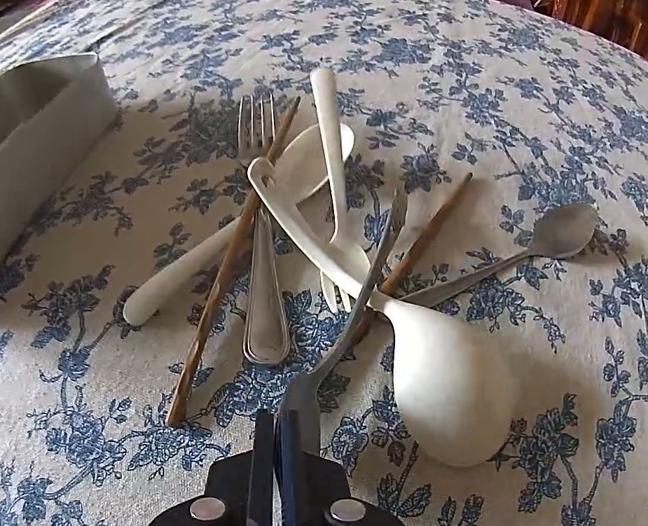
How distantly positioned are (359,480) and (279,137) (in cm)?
20.5

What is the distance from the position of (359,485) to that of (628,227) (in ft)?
0.768

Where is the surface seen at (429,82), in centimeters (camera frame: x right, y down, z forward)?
(8.7, -14.6, 32.2)

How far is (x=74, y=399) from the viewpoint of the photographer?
158 mm

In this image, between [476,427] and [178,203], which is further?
[178,203]

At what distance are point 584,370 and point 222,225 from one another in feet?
0.637

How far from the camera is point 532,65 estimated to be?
36.9 centimetres

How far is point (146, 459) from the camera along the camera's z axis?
14.5 cm

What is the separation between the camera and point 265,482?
0.084m

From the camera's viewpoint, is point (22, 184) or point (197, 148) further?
point (197, 148)

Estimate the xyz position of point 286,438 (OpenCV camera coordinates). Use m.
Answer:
(-0.009, 0.044, 0.103)

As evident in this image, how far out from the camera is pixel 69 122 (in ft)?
0.782

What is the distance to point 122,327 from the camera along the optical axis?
0.596 feet

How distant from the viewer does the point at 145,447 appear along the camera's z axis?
14.8cm

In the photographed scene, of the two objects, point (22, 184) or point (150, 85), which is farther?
point (150, 85)

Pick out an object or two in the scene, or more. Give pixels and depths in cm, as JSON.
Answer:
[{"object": "large white spoon", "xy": [447, 392], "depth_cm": 14.1}, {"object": "metal fork", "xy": [261, 238], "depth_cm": 20.8}, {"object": "metal spoon", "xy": [370, 280], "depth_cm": 18.8}]

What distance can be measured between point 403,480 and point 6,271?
0.778ft

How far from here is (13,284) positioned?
7.78 inches
